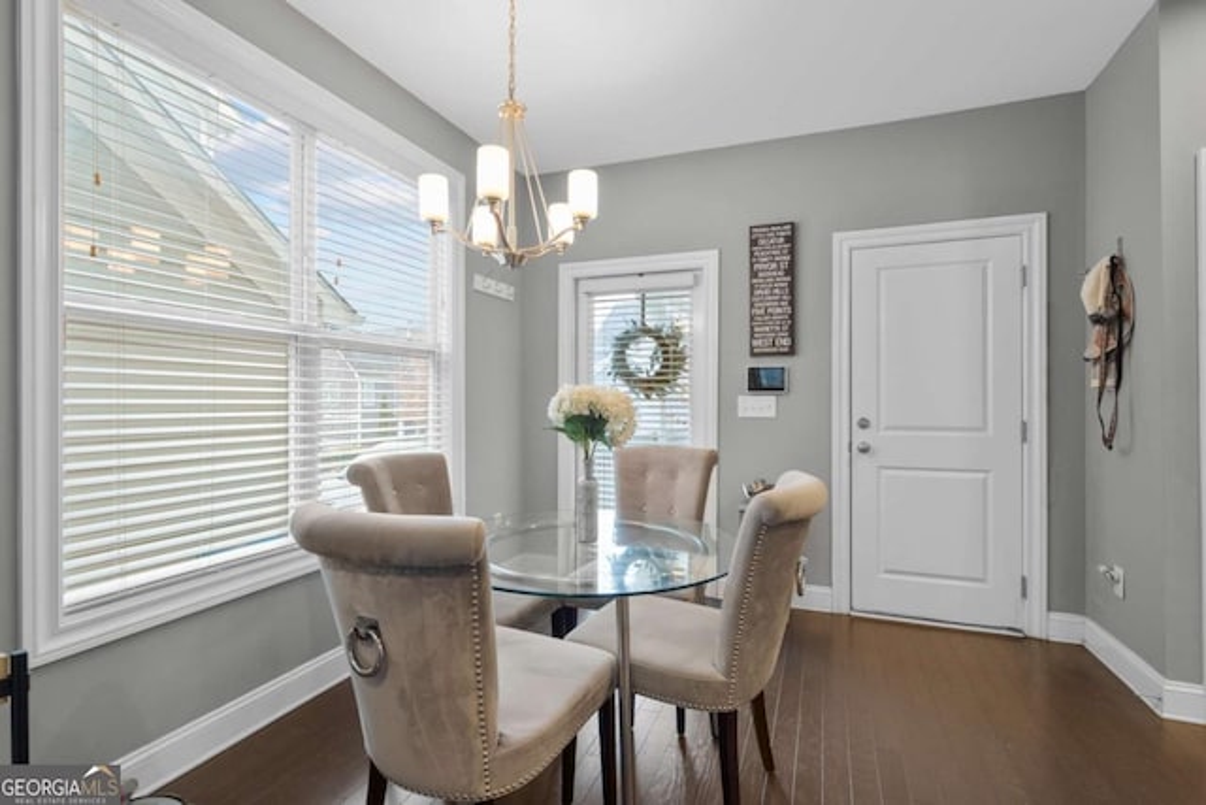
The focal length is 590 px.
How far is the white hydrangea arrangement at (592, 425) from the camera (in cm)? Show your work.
Opposite edges: (548, 418), (636, 418)
Real size ≈ 29.5 cm
Size in pixels = 636 - 548 = 88 px
Depth = focal length * real size / size in pixels = 590 * 29.5 / 88 = 197.8 cm
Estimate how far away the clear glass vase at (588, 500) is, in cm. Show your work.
Opposite edges: (587, 456), (587, 545)
Real size ≈ 31.2 cm
Size in pixels = 545 - 456 = 89 px
Depth = focal length * real size / size in pixels = 590 * 31.2 / 89 = 206.8 cm
